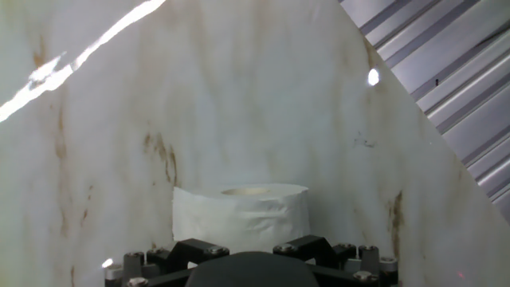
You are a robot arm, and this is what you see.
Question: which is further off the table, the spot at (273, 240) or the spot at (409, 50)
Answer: The spot at (273, 240).

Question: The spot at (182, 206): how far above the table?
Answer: 78 millimetres.

